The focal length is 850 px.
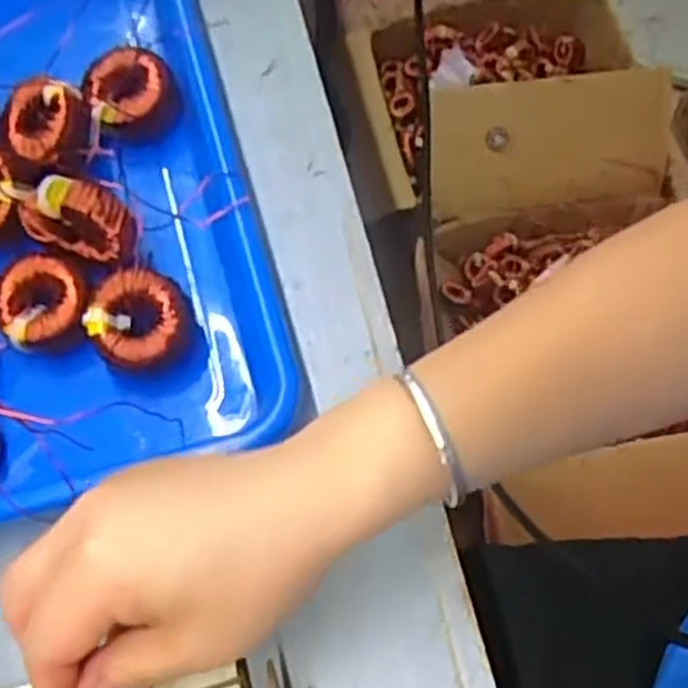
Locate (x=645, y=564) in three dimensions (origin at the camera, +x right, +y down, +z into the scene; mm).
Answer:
(175, 128, 471)

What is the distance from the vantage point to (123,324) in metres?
0.371

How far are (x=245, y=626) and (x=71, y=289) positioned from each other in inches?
7.35

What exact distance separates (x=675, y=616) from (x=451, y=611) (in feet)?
0.642

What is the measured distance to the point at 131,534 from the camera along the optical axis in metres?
0.247

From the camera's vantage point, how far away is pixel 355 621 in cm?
32.5

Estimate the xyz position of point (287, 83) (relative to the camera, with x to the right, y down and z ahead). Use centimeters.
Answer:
(-2.7, -12.8, 45.5)

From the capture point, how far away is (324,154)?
1.409 ft

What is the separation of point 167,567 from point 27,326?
170 mm

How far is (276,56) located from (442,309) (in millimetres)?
619

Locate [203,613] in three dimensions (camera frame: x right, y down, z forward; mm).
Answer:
(-41, 80, 245)

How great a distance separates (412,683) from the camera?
31.4cm

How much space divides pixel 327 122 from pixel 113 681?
0.281 m

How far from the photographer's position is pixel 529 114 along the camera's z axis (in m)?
1.028

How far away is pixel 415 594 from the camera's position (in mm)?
327

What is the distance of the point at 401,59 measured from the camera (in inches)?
50.04

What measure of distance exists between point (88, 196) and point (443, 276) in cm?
77.3

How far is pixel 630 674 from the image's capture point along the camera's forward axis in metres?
0.442
